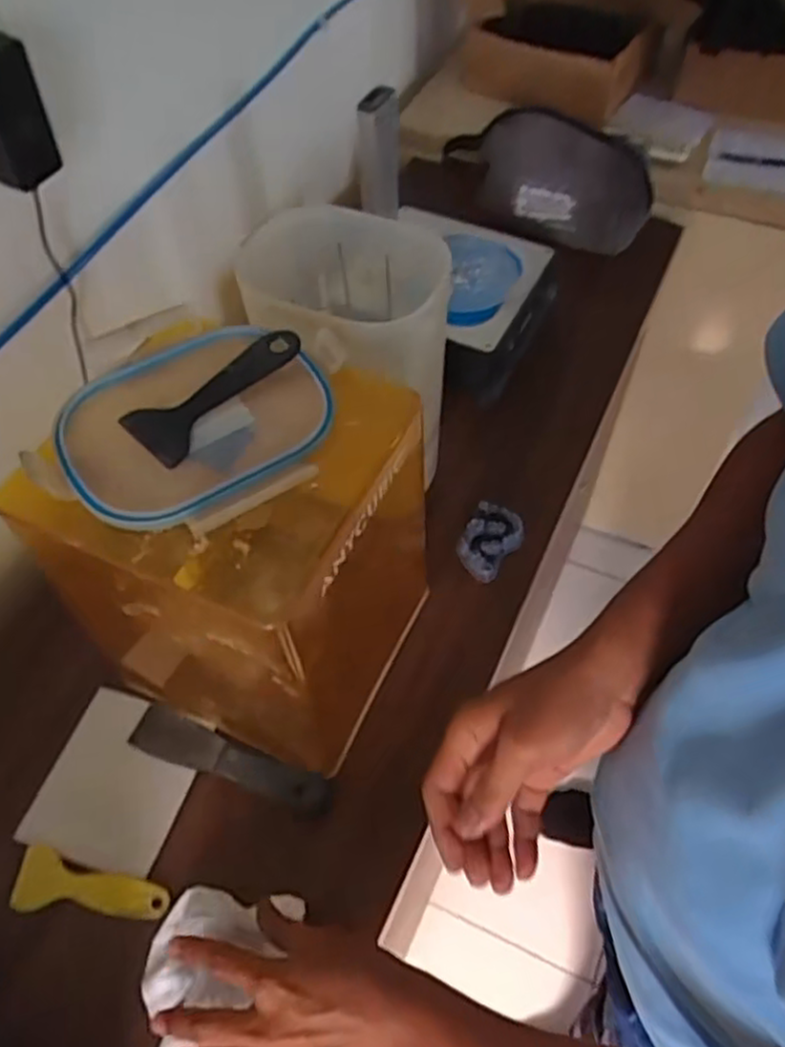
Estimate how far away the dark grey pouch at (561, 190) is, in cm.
108.0
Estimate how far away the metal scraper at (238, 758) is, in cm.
64.9
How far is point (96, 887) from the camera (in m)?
0.587
